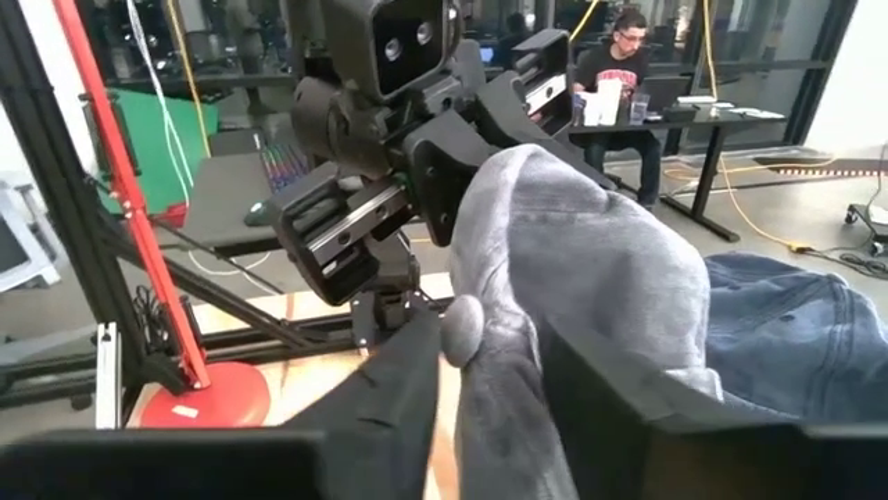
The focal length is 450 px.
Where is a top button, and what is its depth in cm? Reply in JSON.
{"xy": [462, 328], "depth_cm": 11.3}
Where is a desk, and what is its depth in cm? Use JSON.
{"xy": [680, 120], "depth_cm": 252.6}
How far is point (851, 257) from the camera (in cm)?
283.7
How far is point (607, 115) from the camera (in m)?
2.428
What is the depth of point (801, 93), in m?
4.395
